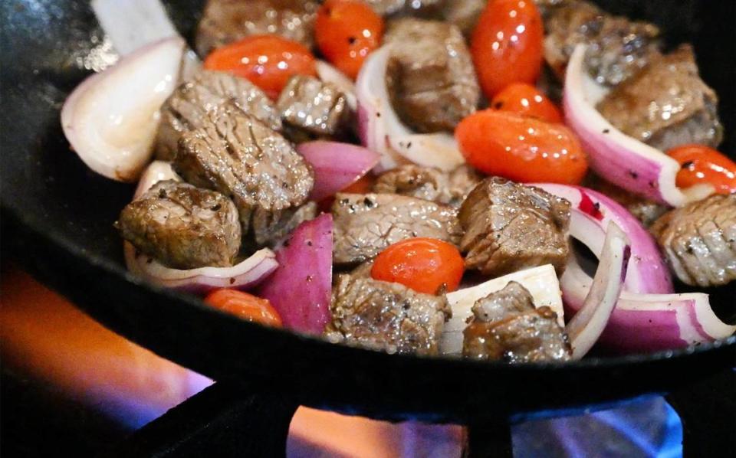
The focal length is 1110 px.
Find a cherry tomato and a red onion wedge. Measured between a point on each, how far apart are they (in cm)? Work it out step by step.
Cherry tomato: pixel (520, 148), depth ≈ 26.7 cm
Red onion wedge: pixel (619, 145), depth ≈ 26.8 cm
Gap in the image plane ≈ 2.4 cm
Depth gap = 26.8 - 26.7 = 0.1 cm
Straight-line distance = √(gap in the image plane² + depth gap²) = √(2.4² + 0.1²) = 2.4 cm
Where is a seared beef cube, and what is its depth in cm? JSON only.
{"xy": [244, 165], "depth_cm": 25.4}
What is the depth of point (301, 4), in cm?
31.7
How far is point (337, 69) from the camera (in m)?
0.307
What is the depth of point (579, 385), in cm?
19.5
